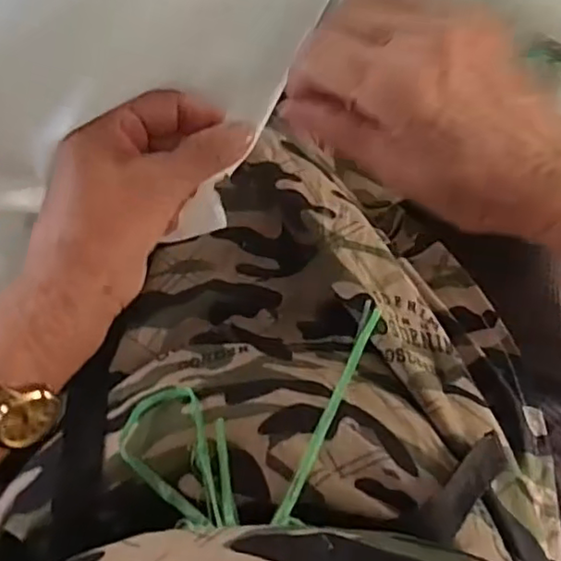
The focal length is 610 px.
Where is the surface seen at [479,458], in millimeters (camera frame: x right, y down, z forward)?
(113, 99, 358)

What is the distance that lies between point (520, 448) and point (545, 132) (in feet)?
0.78

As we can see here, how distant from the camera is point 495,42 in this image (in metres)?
0.23

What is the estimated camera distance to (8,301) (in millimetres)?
249

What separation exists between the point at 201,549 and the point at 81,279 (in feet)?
0.36

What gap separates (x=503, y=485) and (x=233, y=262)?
0.728 feet

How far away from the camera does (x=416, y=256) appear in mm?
508

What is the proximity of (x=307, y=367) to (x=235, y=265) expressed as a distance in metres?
0.11

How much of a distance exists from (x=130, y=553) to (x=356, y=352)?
6.21 inches

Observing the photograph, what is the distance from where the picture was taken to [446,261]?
1.615 ft

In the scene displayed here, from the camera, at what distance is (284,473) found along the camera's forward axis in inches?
11.45

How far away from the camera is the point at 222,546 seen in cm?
23.2

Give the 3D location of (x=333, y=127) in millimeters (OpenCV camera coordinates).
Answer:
(22, -64, 247)

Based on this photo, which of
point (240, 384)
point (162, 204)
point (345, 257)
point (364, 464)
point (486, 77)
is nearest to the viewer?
point (486, 77)

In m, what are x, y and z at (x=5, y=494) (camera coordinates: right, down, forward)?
(-0.154, 0.118, 0.365)

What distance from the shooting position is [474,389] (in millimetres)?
395

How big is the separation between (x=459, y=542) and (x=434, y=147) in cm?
20.5

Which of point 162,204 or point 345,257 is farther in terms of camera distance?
point 345,257

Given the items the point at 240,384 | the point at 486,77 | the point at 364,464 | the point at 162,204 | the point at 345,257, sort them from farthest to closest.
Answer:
the point at 345,257, the point at 240,384, the point at 364,464, the point at 162,204, the point at 486,77

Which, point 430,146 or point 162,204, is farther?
point 162,204

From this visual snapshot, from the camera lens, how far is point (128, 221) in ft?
0.84

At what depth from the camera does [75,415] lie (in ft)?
1.17

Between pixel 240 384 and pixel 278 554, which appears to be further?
pixel 240 384
